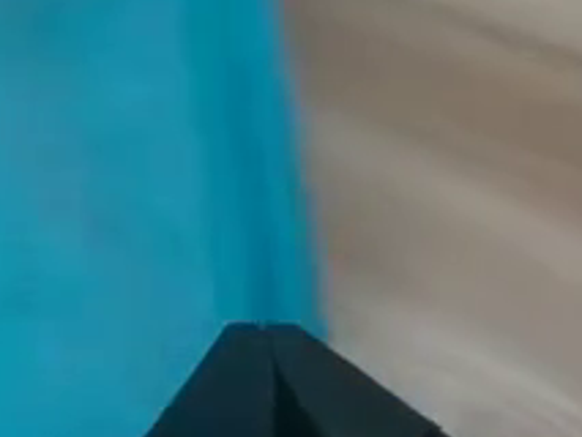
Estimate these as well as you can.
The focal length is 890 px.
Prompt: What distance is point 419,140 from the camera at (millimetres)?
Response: 171 millimetres

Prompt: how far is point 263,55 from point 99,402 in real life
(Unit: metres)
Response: 0.076 metres

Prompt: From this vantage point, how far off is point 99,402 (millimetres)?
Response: 147 millimetres

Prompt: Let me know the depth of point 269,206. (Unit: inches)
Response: 6.4 inches

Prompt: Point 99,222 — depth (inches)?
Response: 6.5 inches

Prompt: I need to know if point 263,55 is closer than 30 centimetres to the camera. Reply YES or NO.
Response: YES

